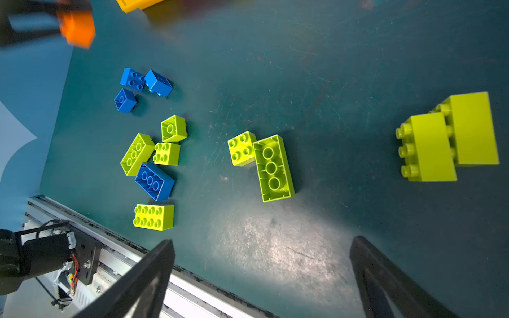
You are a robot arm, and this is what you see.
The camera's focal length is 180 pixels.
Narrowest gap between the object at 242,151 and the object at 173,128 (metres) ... 0.088
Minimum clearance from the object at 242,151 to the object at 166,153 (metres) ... 0.100
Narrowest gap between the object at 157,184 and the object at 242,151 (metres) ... 0.111
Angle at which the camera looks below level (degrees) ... 64
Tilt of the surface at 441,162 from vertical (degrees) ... 88
